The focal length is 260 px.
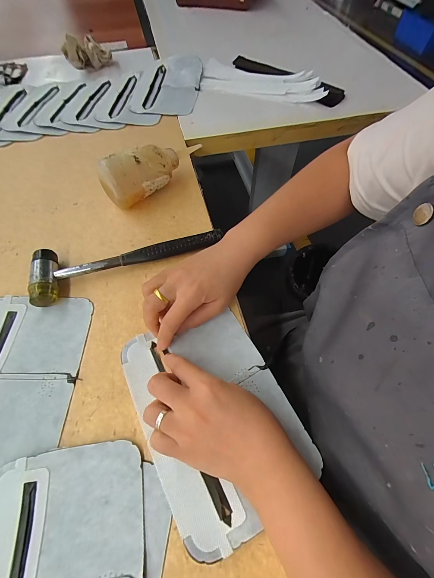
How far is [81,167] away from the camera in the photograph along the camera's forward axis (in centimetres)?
43.3

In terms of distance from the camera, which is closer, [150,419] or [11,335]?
[150,419]

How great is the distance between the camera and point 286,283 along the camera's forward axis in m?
0.849

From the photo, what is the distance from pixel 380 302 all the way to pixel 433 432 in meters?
0.078

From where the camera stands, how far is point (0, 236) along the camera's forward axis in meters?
0.359

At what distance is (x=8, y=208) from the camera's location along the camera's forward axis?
15.28 inches

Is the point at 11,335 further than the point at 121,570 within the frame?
Yes

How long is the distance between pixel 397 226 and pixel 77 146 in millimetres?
507

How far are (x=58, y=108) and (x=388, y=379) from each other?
2.245ft

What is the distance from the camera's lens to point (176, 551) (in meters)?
0.201

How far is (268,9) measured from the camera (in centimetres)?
84.4

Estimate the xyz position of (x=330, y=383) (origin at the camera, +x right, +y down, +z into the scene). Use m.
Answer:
(0.091, 0.075, 0.207)

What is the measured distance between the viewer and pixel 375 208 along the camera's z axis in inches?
11.02

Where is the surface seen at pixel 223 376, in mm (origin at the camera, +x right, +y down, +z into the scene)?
(6, 89, 265)

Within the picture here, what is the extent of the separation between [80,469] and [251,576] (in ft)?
0.520

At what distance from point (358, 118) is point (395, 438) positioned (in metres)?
0.572

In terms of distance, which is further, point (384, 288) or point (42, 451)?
point (42, 451)

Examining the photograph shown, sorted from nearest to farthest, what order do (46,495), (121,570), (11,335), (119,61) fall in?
(121,570) < (46,495) < (11,335) < (119,61)

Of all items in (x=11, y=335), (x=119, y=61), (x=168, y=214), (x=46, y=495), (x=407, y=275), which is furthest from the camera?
(x=119, y=61)

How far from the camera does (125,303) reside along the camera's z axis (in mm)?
309

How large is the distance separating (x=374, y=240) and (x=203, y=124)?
438 millimetres

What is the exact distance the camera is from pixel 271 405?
250 millimetres

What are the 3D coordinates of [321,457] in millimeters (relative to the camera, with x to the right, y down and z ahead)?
(92, 149, 229)
